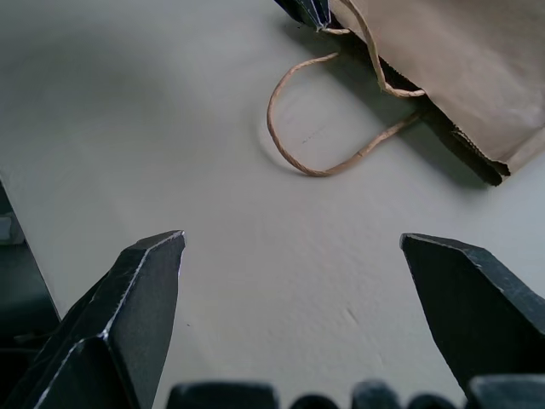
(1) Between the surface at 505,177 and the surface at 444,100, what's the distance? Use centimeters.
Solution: 5.7
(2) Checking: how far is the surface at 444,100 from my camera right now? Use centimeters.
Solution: 19.9
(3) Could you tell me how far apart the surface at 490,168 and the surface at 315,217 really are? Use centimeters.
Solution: 10.8
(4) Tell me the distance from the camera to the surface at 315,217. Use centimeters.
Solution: 18.7
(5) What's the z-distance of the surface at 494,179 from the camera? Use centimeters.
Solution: 19.2
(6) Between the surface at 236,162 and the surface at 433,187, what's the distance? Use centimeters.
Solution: 11.6
